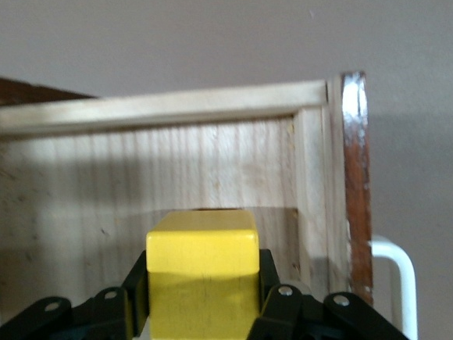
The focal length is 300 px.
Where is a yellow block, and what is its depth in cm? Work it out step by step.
Pixel: (202, 278)
Edge pixels: (148, 275), (258, 275)
Span in pixels = 258 − 148 = 110 px
True span ≈ 5.0 cm
Depth = focal length × true span ÷ span in pixels = 300 × 5.0 ÷ 110 = 13.6 cm
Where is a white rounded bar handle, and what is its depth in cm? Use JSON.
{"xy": [396, 278], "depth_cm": 15.3}
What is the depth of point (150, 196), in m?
0.195
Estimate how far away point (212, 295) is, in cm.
13.6
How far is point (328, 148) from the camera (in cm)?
13.8
